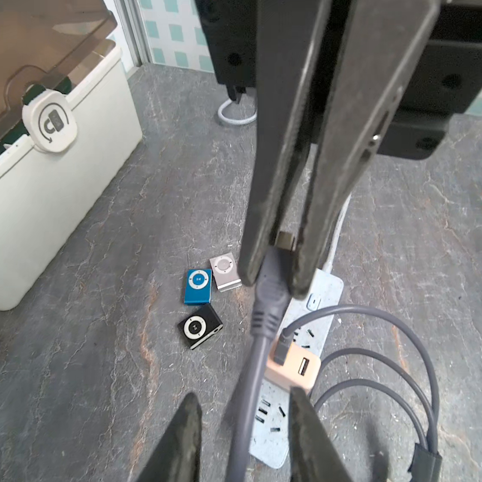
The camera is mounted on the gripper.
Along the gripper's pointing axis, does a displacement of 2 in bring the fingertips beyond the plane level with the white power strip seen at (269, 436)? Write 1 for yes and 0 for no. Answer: 0
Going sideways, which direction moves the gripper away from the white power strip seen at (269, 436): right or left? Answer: left
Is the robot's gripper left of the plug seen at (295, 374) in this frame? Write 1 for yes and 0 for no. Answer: 1
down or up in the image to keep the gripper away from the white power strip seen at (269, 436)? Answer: up
